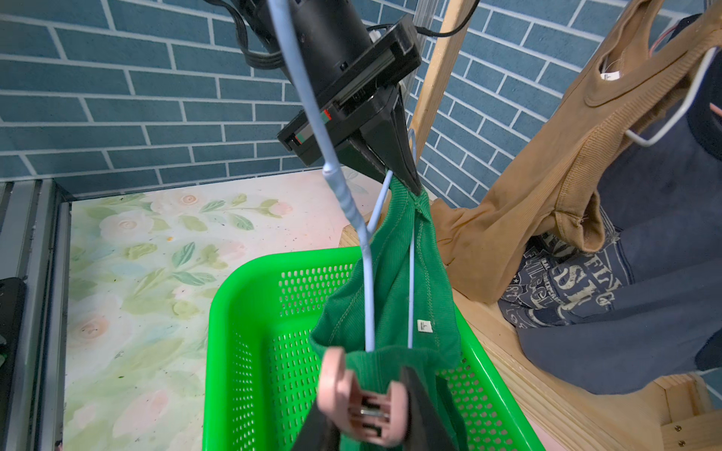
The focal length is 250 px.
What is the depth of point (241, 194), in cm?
51.6
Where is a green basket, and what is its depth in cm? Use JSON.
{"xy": [264, 363], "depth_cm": 30.5}
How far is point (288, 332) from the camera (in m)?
0.34
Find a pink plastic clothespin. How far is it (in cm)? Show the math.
Position in the image: (382, 418)
Opposite edges: (319, 376), (406, 428)
Span in the image = sqrt((406 - 319)^2 + (428 - 376)^2) = 101 px
Physical span: about 2.8 cm
Depth = focal length * physical span / span in the image = 250 * 2.8 / 101 = 6.9 cm
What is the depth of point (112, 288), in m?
0.33
